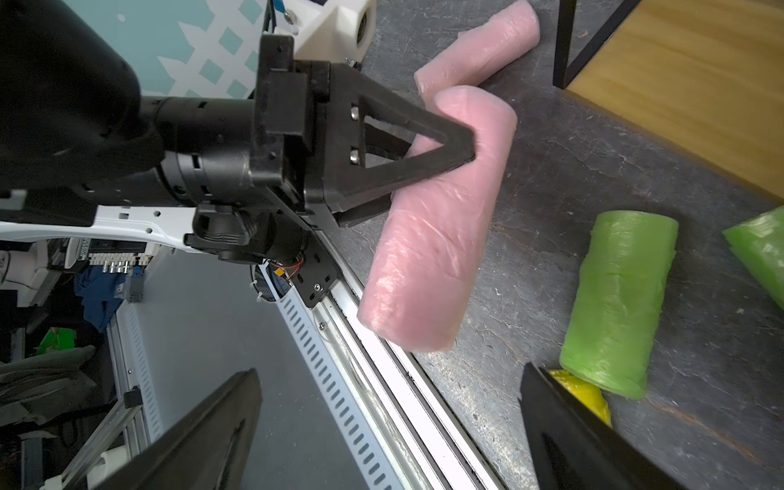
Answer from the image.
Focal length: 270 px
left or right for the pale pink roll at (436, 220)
right
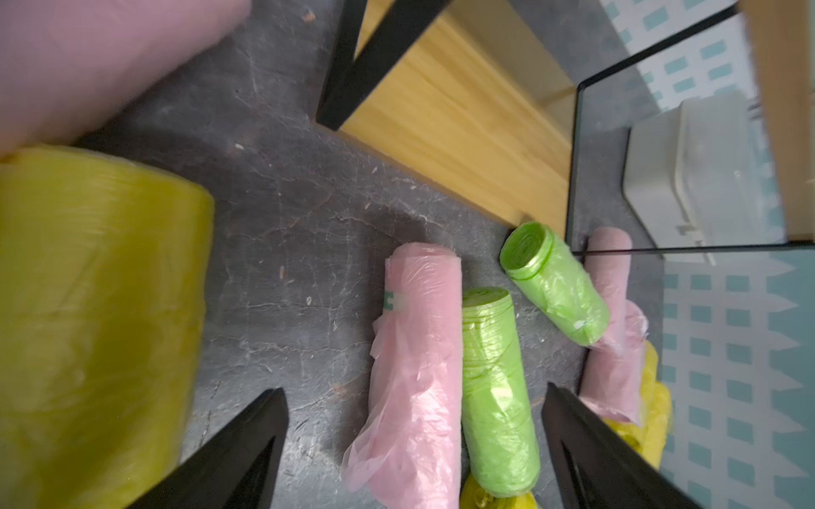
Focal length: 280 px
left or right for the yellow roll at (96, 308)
left
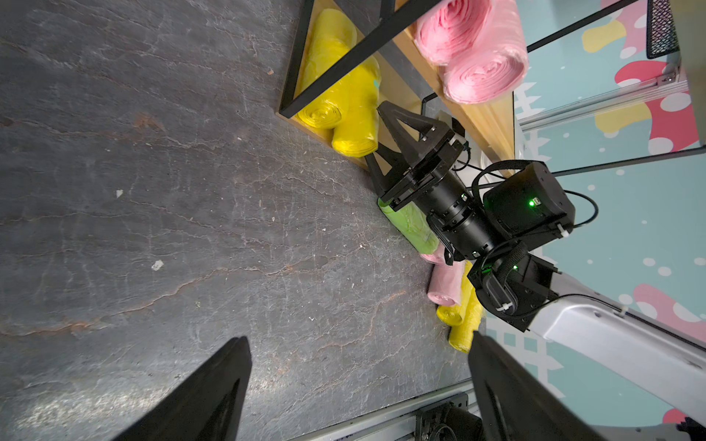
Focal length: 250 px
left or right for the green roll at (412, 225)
right
